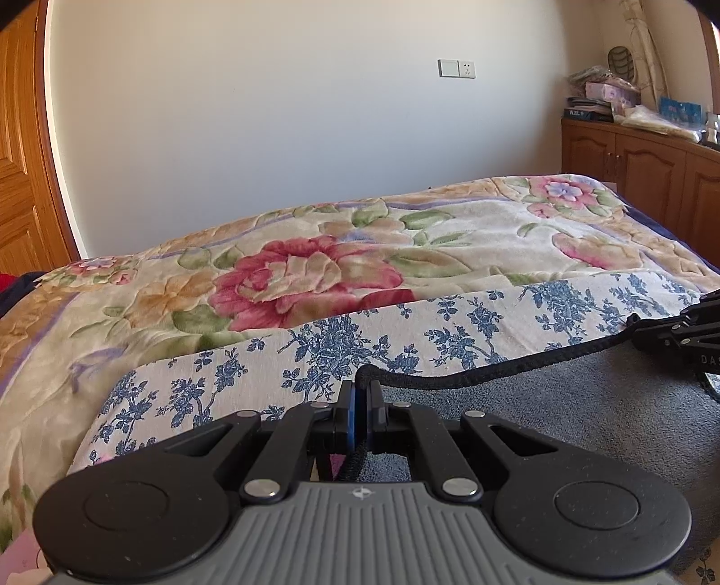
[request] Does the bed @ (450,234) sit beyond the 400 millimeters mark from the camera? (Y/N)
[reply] Y
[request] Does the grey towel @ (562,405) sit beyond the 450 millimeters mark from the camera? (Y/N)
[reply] N
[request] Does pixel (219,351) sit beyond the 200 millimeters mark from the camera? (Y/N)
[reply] Y
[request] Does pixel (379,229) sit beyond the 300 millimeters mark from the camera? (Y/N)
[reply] Y
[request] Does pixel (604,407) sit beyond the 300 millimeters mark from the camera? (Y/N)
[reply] N
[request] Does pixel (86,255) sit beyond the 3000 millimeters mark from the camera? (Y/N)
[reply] N
